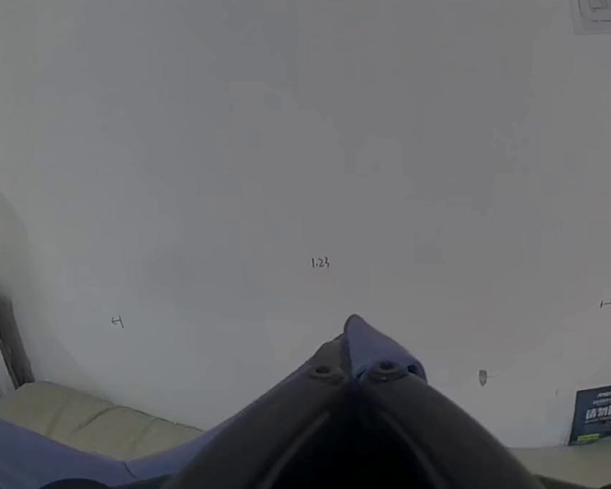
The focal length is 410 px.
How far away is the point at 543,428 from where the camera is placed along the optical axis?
82.4cm

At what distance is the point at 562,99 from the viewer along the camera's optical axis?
2.140ft

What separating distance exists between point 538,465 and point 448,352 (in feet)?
1.150

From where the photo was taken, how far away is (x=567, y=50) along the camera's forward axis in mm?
623

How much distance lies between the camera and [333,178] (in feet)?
2.749

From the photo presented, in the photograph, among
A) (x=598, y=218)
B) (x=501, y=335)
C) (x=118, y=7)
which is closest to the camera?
(x=598, y=218)

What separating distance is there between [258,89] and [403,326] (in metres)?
0.604

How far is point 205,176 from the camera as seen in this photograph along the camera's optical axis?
93.5 cm

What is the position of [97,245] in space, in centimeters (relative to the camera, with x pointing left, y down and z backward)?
(60.6, 2.0, -111.0)

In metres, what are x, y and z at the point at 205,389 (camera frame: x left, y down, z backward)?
(0.279, 0.404, -1.086)

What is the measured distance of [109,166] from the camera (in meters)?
1.030

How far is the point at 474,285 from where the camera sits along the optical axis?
799 mm

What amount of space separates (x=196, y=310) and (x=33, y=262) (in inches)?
27.93

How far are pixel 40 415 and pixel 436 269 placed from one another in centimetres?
123.0

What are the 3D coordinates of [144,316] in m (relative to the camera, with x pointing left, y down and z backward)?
(0.450, 0.209, -1.103)

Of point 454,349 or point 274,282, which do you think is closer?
point 454,349

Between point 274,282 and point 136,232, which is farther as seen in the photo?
point 136,232

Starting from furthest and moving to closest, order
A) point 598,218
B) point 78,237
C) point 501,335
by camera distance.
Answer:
point 78,237, point 501,335, point 598,218

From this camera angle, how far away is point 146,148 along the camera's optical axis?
38.38 inches

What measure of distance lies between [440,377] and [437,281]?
9.23 inches

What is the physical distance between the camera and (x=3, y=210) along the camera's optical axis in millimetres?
1269

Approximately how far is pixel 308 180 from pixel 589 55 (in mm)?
643

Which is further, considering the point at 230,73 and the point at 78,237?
the point at 78,237
